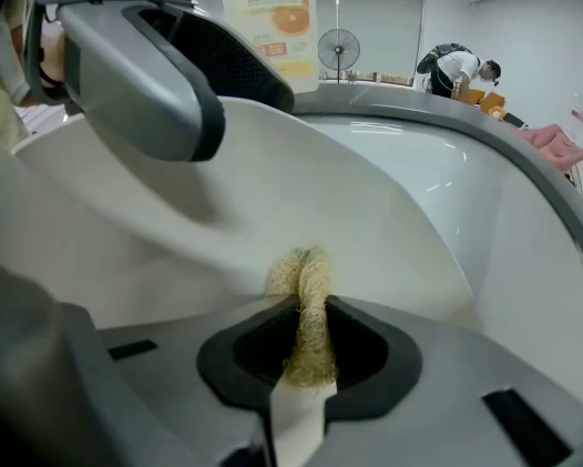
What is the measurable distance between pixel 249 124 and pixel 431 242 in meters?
0.163

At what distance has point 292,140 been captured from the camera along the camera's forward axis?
94 millimetres

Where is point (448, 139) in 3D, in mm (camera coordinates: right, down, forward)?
(157, -93, 108)

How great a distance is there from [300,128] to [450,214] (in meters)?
0.168

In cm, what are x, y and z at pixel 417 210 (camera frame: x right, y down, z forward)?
(10.2, -1.7, 11.1)

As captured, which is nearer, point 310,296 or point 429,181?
point 310,296

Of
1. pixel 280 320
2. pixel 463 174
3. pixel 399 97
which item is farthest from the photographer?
pixel 399 97

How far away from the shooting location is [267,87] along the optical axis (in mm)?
78

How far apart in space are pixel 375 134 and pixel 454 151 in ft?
0.291

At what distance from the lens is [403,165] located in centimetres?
13.4

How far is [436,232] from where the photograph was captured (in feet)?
0.360

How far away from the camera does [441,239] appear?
0.356 ft

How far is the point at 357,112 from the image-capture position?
0.125m

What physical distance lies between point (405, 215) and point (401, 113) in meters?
0.102

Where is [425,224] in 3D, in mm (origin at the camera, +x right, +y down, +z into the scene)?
(110, -5, 112)

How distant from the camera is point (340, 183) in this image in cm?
11.1

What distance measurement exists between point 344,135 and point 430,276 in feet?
0.513

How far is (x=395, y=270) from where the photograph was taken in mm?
132

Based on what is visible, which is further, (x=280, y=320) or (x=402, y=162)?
(x=402, y=162)

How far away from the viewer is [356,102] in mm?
122

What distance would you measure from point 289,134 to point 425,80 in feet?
15.556

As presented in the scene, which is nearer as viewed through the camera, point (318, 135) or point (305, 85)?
point (318, 135)

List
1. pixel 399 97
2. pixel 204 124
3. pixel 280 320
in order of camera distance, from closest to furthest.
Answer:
pixel 204 124
pixel 280 320
pixel 399 97
